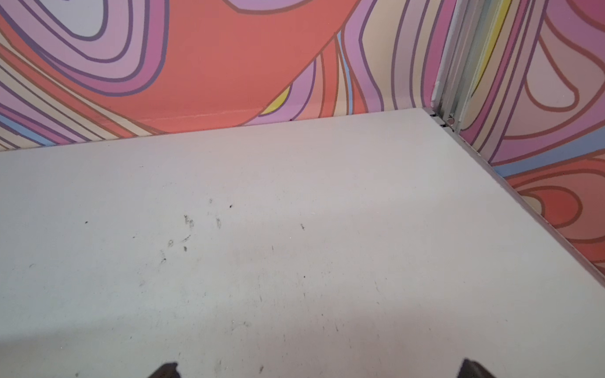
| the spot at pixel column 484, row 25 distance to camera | 37.6 centimeters. |
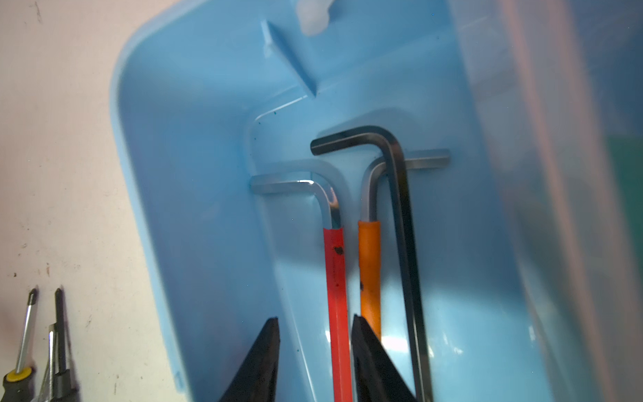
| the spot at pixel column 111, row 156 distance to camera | 16.7 centimeters. |
